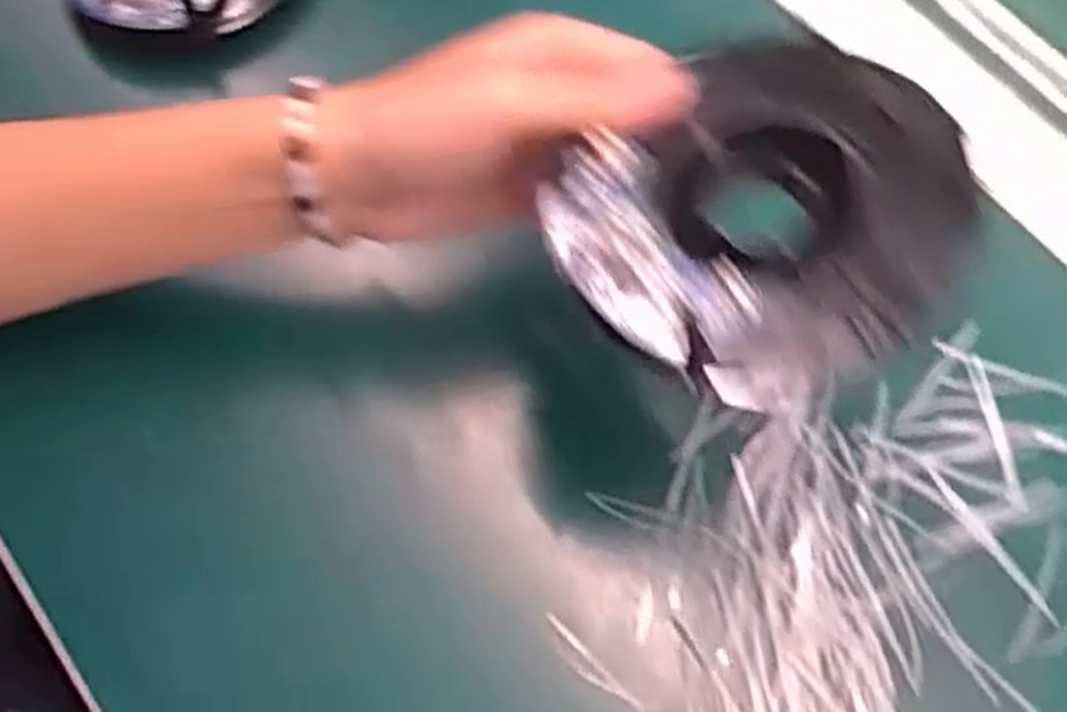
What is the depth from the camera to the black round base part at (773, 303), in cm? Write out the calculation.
Edge pixels: (611, 335), (934, 99)
True size across the view ≈ 9.9 cm
Size in pixels = √((934 − 611)² + (335 − 99)²) = 400 px
Focal length ≈ 1120 px
Depth = focal length × true size ÷ size in pixels = 1120 × 9.9 ÷ 400 = 27.7 cm
